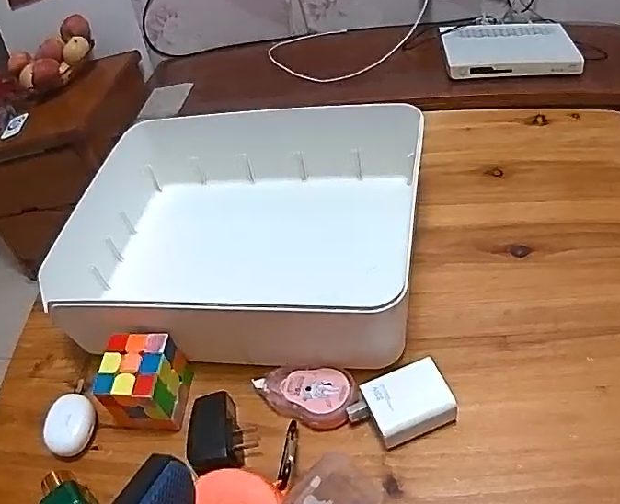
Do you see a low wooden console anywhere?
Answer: Yes
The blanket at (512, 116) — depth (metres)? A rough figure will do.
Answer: Not in this picture
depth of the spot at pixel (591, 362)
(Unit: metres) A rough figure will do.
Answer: 0.4
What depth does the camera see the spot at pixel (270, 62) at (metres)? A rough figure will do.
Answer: 1.5
